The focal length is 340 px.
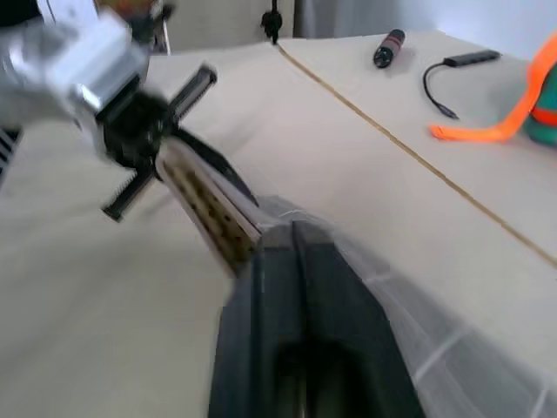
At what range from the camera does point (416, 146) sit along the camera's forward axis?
368mm

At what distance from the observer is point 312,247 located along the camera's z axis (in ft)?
0.243

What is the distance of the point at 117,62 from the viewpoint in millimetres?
179

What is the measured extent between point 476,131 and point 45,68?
0.394 meters

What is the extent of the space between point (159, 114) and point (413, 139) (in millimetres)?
286

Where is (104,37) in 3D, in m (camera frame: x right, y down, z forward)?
(-0.087, -0.089, 0.175)

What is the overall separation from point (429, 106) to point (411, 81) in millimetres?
77

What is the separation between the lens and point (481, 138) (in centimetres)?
37.1

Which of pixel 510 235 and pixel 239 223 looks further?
pixel 510 235

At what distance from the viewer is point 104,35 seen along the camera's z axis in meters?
0.175

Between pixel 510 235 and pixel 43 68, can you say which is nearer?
pixel 43 68

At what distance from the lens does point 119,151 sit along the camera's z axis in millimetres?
204

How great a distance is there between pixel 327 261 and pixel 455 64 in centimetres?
58.3

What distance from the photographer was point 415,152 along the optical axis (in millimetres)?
360

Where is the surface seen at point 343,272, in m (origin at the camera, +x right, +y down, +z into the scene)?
(0.014, 0.013, 0.070)

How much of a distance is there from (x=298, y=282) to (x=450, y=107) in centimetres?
45.2

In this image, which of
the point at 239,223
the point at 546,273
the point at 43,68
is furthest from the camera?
the point at 546,273

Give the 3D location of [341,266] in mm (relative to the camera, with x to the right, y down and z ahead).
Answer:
(14, 12, 72)

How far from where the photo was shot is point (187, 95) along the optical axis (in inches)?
8.73

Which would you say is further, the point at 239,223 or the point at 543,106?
the point at 543,106

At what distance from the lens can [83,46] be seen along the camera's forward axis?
17.3 cm

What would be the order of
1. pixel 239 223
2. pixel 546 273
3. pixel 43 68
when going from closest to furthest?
pixel 239 223 < pixel 43 68 < pixel 546 273

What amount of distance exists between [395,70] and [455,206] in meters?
0.302
